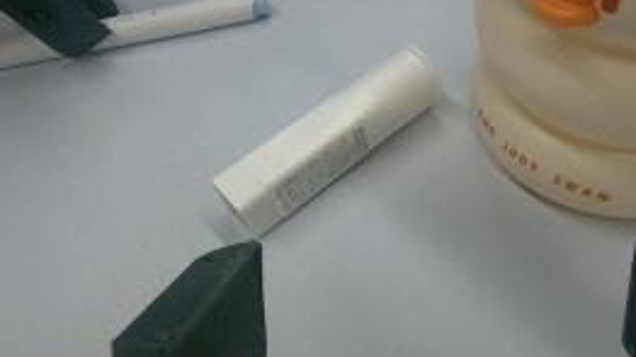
Edge to edge, how wide is the tube at (328, 139)? -> Roughly 0.024 meters
How long do you think the tube at (328, 139) is? -> Roughly 0.088 meters
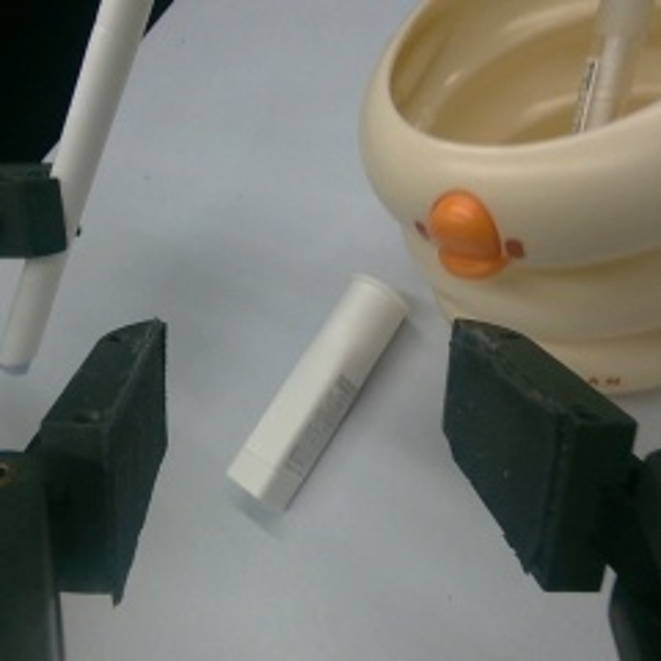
Edge to edge, how wide is the short white tube at (326, 389)? -> Roughly 0.026 meters
How long do you think the short white tube at (326, 389) is? -> Roughly 0.088 meters
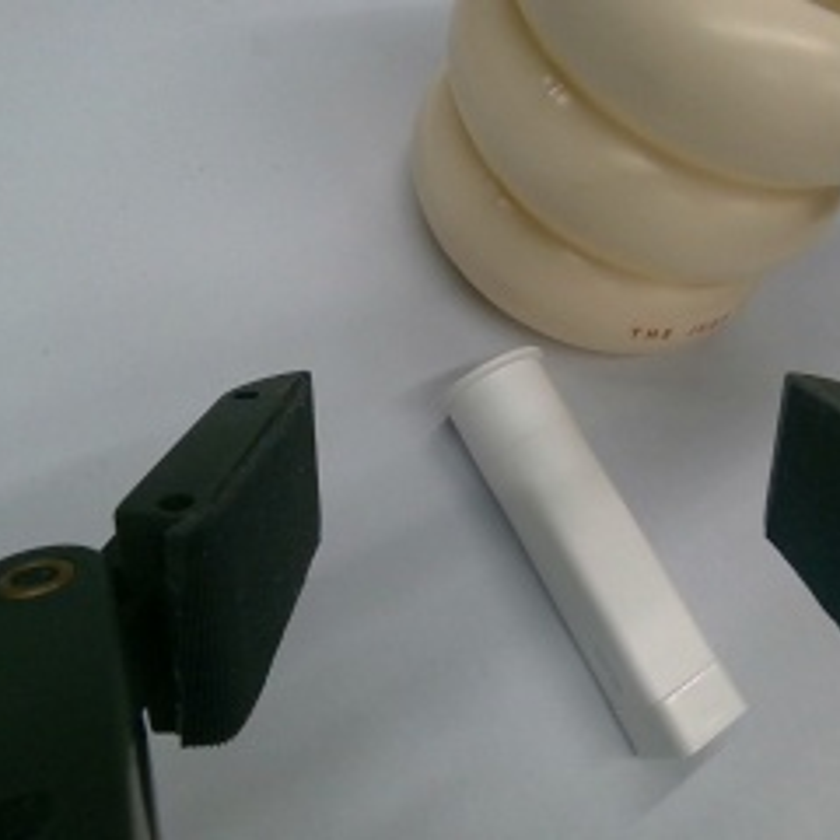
Edge to edge, how wide is the marker at (593, 554)? -> Roughly 0.023 meters
How long do you think the marker at (593, 554) is? -> Roughly 0.087 meters
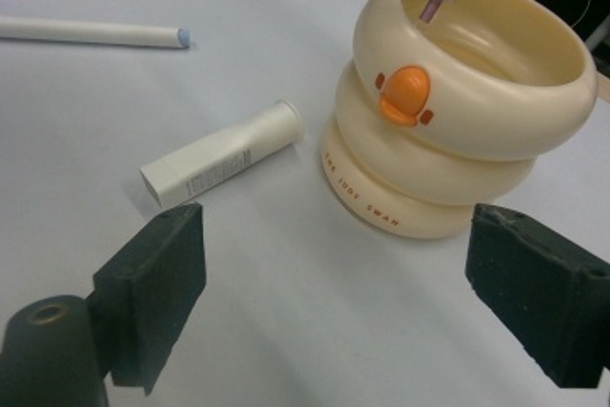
Edge to edge, how wide is the short white cap at (221, 158)? -> Roughly 0.024 meters
How long do you think the short white cap at (221, 158) is? -> Roughly 0.089 meters
